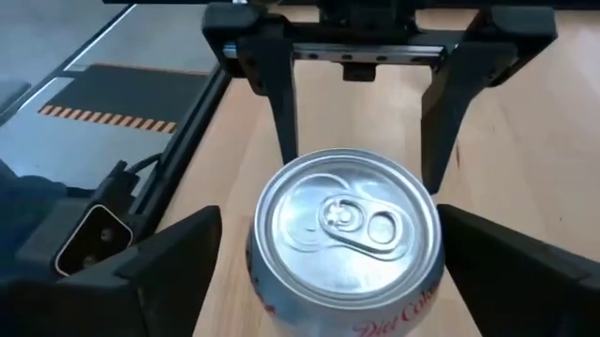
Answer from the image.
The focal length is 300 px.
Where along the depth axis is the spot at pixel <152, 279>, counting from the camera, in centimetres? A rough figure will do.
Seen from the camera, the spot at pixel <152, 279> lies at a depth of 6 cm.
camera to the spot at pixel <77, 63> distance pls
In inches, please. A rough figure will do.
Measured from the camera, the spot at pixel <77, 63> is 74 in away.
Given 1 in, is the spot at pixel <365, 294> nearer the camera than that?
No.
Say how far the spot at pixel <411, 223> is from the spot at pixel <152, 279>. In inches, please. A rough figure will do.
As the crow flies, the spot at pixel <411, 223> to the spot at pixel <152, 279> is 3 in.
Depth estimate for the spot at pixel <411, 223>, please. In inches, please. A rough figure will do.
Relative to the camera, the spot at pixel <411, 223> sits at a depth of 4 in.
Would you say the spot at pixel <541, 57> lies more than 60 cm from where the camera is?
No.
